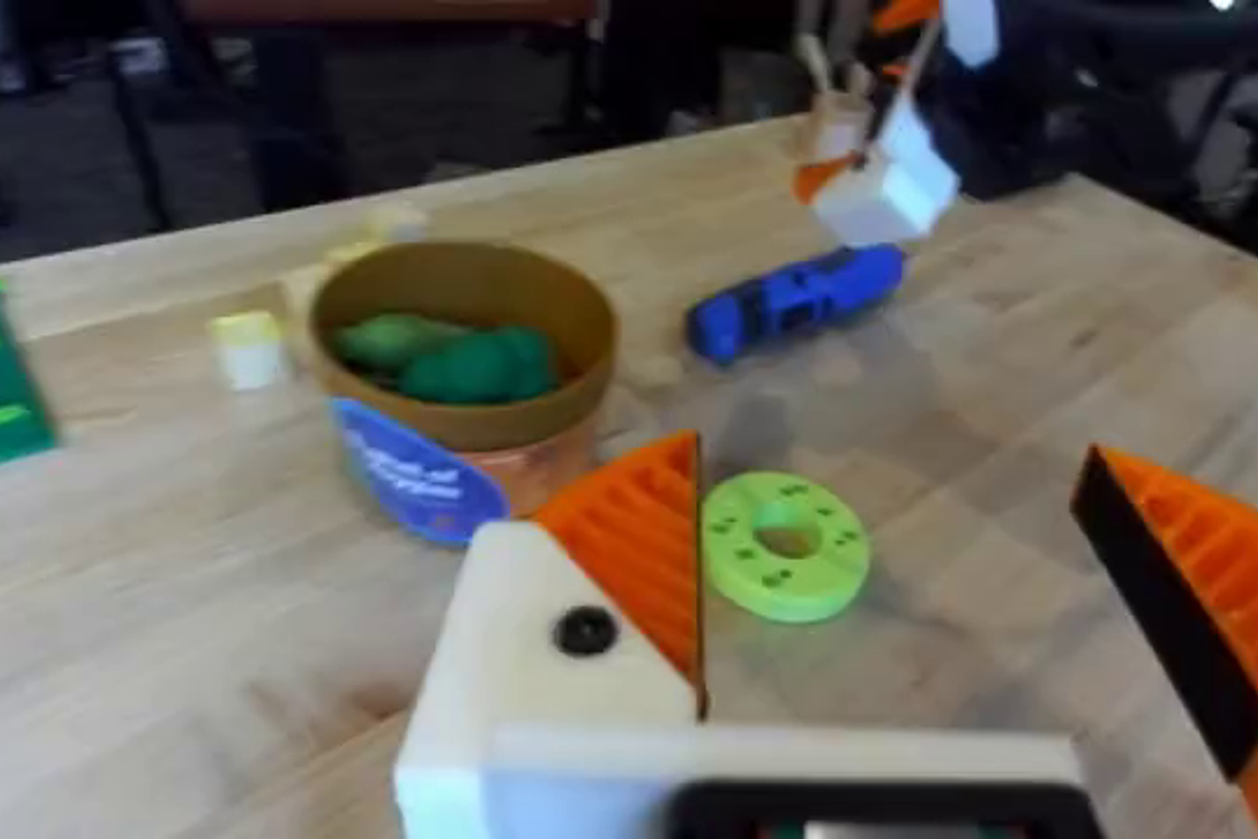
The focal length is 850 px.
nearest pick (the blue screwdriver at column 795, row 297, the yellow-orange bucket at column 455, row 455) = the yellow-orange bucket
